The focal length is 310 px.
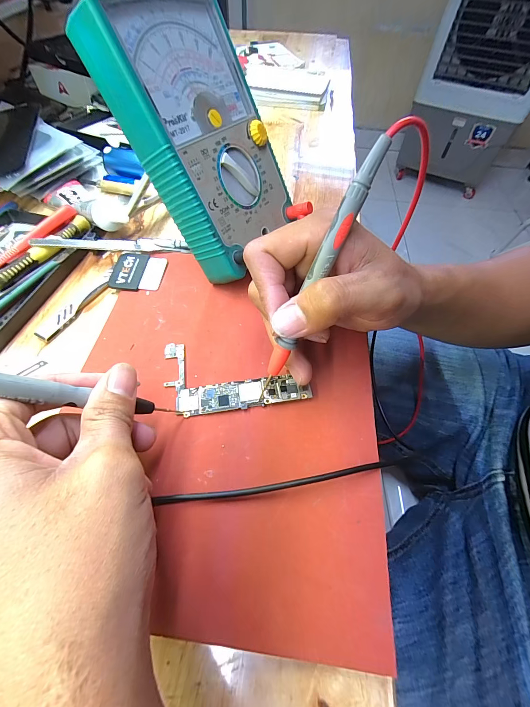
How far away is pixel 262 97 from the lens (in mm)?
475

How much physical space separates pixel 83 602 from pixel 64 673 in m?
0.013

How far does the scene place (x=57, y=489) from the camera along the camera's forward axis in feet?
0.323

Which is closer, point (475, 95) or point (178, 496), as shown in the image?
point (178, 496)

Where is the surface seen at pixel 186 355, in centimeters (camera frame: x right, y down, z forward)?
(-5.5, 0.1, 21.3)

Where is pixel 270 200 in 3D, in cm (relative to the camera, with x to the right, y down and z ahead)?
(0.4, -12.6, 24.9)

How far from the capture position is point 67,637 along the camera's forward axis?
0.079 metres

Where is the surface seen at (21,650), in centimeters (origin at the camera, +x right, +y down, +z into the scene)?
(-6.0, 7.2, 7.6)

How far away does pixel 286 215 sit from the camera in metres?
0.266

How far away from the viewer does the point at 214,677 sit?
5.44 inches

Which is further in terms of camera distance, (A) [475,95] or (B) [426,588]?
(A) [475,95]

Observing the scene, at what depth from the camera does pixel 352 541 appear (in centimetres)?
16.2

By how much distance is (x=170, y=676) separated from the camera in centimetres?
13.7

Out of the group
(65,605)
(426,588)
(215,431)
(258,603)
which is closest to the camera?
(65,605)

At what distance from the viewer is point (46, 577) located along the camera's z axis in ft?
0.276

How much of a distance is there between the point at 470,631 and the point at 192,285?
37.2cm

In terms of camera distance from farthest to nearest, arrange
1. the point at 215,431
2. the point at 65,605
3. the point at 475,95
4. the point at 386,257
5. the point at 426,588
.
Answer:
the point at 475,95, the point at 426,588, the point at 215,431, the point at 386,257, the point at 65,605

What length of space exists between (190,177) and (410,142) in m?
2.123

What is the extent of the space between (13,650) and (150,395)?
0.130 meters

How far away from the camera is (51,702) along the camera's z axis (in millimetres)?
74

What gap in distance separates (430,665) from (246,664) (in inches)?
8.47

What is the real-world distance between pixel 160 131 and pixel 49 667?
8.94 inches

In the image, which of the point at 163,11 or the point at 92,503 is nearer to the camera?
the point at 92,503
